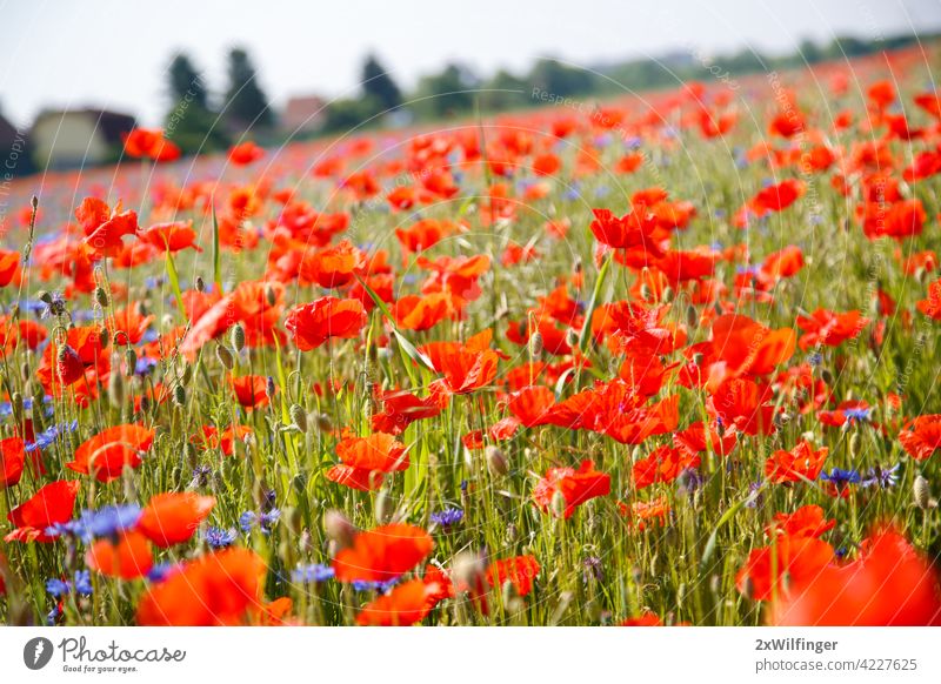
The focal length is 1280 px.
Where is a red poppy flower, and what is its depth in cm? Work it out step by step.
Pixel: (207, 591)
Opposite edges: (137, 616), (264, 572)
Size in the image = sqrt((264 - 137)**2 + (616 - 572)**2) = 134 px
Physical size ~ 6.5 cm
Depth = focal length * physical size / size in the image = 1280 * 6.5 / 134 = 62.1 cm
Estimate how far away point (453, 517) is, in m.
0.766
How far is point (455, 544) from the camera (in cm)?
77.9
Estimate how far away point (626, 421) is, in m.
0.701
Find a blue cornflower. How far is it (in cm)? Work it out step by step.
Pixel: (98, 523)
Opposite edges: (47, 534), (140, 513)
Size in the image = sqrt((140 - 47)**2 + (534 - 513)**2) = 95 px
Physical size ~ 4.8 cm
Depth = focal length * physical size / size in the image = 1280 * 4.8 / 95 = 64.7 cm
